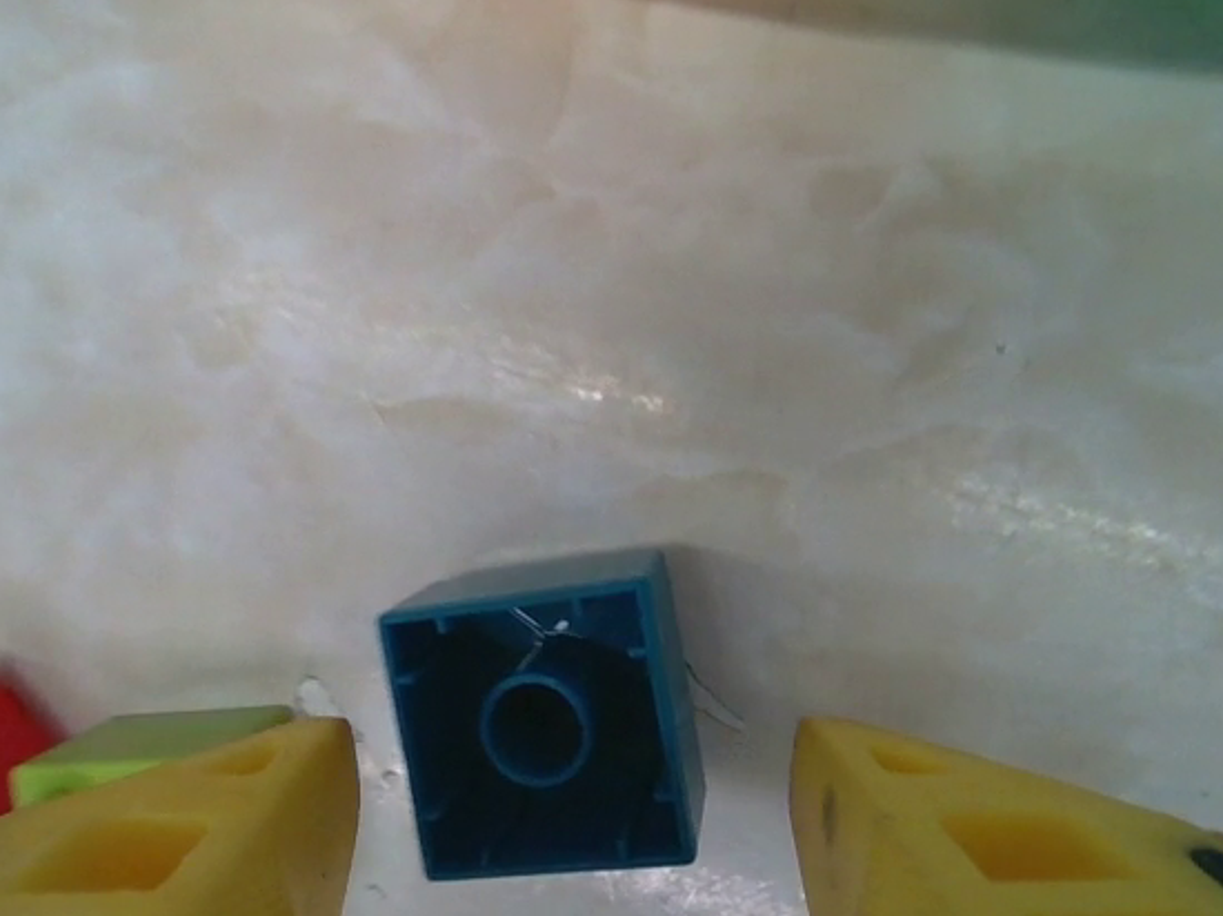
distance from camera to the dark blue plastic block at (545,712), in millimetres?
104 mm.
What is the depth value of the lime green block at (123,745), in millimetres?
121 mm.
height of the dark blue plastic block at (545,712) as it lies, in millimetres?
26 mm.
